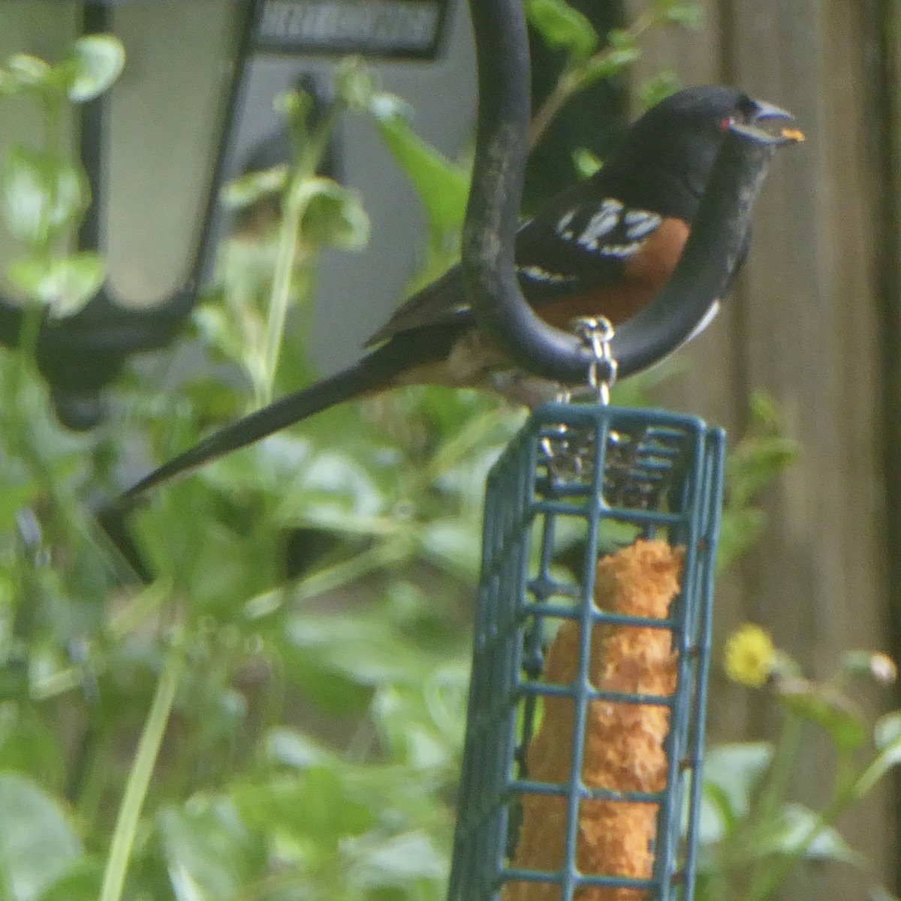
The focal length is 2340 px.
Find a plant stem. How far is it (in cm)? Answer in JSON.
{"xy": [290, 249], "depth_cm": 66.3}
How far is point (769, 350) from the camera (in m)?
0.782
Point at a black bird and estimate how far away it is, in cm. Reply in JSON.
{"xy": [552, 269], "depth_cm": 61.5}
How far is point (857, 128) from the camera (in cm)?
79.4
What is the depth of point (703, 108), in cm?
61.0
